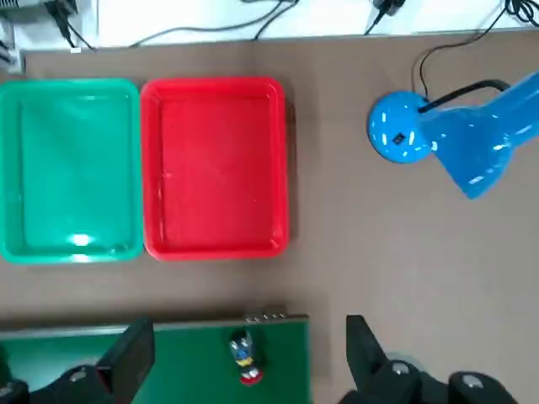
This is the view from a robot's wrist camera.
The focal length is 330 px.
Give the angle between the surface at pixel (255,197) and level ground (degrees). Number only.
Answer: 1
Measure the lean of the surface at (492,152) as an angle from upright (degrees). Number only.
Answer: 77
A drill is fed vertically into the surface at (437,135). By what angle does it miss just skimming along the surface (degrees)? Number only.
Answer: 56
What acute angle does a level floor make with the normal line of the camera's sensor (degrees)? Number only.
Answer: 88
